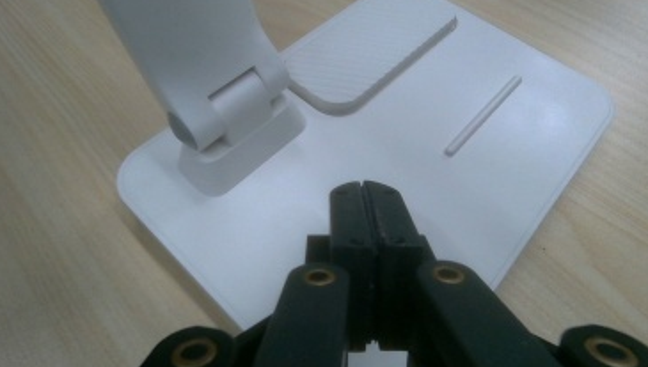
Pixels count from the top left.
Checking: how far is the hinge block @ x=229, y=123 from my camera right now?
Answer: 11.6cm
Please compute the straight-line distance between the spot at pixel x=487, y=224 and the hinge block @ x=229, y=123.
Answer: 8.9cm
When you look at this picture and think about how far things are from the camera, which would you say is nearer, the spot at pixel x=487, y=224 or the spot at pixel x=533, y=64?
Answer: The spot at pixel x=487, y=224
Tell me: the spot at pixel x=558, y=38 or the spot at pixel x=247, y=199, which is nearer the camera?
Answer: The spot at pixel x=247, y=199
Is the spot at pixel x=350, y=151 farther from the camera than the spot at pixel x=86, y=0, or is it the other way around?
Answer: The spot at pixel x=86, y=0
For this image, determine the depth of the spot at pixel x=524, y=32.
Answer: 20.4cm
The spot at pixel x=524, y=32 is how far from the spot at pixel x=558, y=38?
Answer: 1.7cm
